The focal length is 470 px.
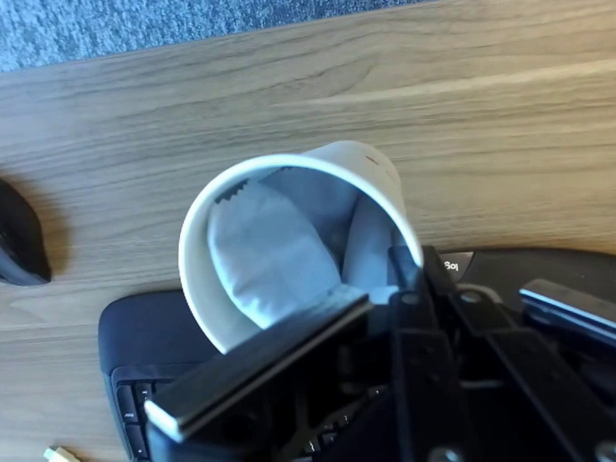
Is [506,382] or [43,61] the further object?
[43,61]

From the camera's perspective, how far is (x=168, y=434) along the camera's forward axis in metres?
0.083

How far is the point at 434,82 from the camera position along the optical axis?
0.310 meters

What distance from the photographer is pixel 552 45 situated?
11.30 inches

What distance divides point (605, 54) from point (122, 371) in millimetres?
446

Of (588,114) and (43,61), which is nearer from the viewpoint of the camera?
(588,114)

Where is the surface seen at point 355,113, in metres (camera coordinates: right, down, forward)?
(0.033, -0.082, 0.328)

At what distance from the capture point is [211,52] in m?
0.331

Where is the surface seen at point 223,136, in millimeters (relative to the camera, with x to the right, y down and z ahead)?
(-62, -70, 354)

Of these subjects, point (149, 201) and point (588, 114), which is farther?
point (149, 201)

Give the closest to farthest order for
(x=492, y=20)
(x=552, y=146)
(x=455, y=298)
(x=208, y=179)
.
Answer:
1. (x=455, y=298)
2. (x=492, y=20)
3. (x=552, y=146)
4. (x=208, y=179)

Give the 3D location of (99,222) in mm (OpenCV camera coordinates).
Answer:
(-175, -7, 407)

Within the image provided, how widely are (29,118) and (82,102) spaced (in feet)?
0.162

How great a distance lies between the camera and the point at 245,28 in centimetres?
103.4

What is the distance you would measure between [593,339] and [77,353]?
1.577 feet

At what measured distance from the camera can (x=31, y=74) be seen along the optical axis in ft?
1.193

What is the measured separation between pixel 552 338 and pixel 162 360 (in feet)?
1.204

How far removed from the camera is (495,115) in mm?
310

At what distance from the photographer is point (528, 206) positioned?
0.330 m

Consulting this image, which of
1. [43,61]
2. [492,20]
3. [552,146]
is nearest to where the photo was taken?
[492,20]

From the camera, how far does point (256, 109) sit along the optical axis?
13.42 inches

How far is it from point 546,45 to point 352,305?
0.256 m

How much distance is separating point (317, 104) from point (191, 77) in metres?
0.092
